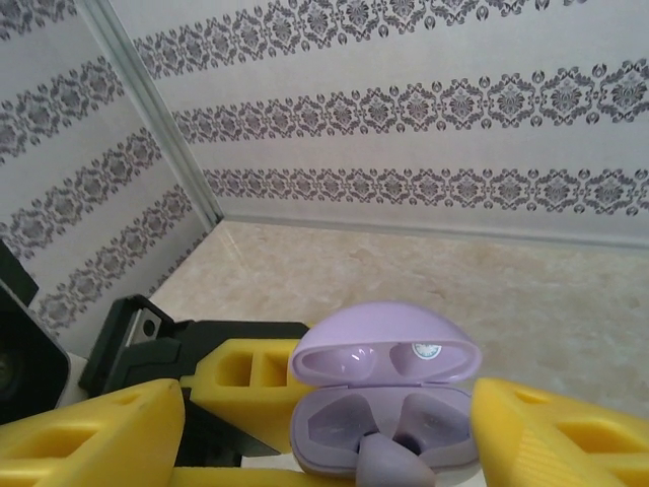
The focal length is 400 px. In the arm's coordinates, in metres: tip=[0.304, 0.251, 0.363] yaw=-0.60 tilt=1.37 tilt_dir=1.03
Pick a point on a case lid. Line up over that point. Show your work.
Case lid: at (381, 342)
Spot straight below the gripper: (337, 417)
Error right in the picture ≈ 0.015 m
Error up in the picture ≈ 0.008 m
Picture right, in the arm's axes = (cos(yaw), sin(yaw)) = (cos(-0.60), sin(-0.60)) = (0.825, -0.565)
Picture up, in the arm's axes = (-sin(yaw), cos(yaw)) = (0.565, 0.825)
Move = error right * picture right + error up * picture up = 0.015 * (0.825, -0.565) + 0.008 * (0.565, 0.825) = (0.017, -0.002) m
Goal = tip + move = (0.304, 0.251) + (0.017, -0.002) = (0.321, 0.249) m
Distance to move = sqrt(0.017^2 + (-0.002)^2) = 0.017 m
Already lined up (within 0.02 m)? 0.017 < 0.02, so yes
